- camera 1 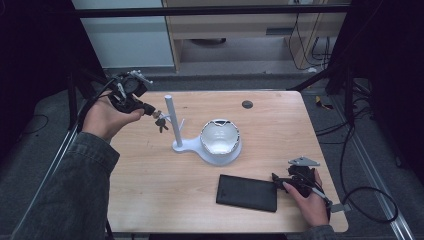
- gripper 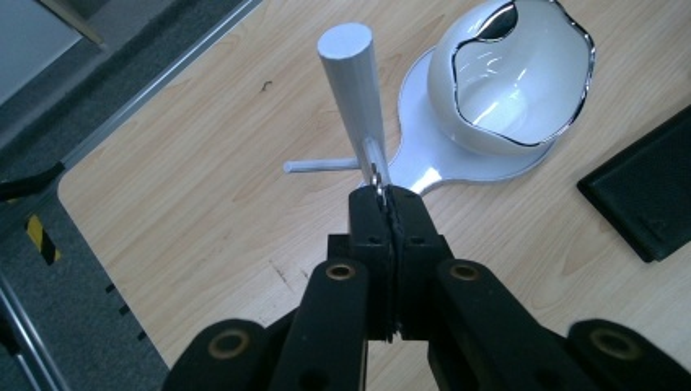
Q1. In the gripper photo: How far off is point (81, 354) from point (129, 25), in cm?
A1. It comes to 108.3 cm.

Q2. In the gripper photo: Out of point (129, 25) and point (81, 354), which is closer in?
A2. Point (81, 354), it seems.

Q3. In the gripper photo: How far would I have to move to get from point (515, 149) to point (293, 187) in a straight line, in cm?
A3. Looks like 22.1 cm.

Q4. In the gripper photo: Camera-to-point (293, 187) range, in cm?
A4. The camera is 38.7 cm from point (293, 187).

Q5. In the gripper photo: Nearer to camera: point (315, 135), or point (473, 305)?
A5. Point (473, 305) is the nearer one.

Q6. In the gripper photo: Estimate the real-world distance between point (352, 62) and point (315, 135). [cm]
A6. The distance is about 27.4 cm.

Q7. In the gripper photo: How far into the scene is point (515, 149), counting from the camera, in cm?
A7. 29.4 cm from the camera.

